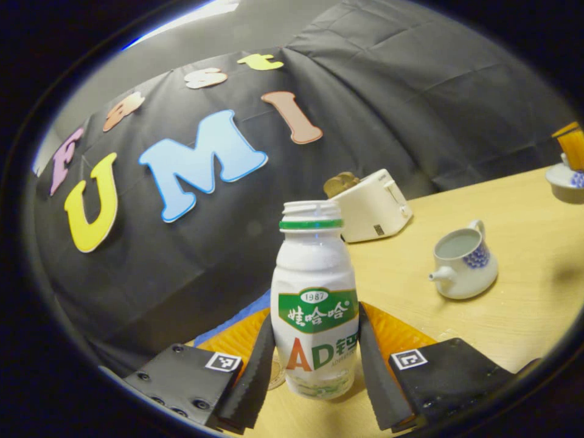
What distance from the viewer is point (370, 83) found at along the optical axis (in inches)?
22.61

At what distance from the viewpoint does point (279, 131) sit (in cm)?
59.7

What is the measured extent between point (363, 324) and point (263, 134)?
63.8 cm

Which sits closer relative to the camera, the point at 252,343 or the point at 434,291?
the point at 252,343

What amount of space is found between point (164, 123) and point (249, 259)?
2.056 feet

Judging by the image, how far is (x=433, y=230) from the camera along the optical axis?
353 mm

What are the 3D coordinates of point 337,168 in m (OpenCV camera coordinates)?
(0.158, -0.204, 0.640)

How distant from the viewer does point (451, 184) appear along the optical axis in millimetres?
528

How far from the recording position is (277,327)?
0.329 ft

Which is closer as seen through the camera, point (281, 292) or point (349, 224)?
point (281, 292)

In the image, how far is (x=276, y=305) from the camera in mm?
102

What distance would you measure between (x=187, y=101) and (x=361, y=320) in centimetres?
85.8

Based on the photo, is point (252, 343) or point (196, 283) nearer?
point (252, 343)

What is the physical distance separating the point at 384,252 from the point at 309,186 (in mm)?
322

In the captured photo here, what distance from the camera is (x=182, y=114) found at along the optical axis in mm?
517

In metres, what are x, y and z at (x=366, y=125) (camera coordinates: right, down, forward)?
(0.290, -0.435, 0.649)

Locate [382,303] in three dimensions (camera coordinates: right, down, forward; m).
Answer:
(0.141, 0.154, 0.255)

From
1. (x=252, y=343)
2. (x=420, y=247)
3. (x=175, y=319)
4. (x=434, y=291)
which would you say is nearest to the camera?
(x=252, y=343)

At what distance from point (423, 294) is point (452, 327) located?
0.300ft

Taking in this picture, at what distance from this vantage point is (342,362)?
0.291 feet

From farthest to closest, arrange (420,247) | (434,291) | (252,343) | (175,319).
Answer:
(175,319) > (420,247) > (434,291) > (252,343)

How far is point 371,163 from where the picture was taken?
0.668 m

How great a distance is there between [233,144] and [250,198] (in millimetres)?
207
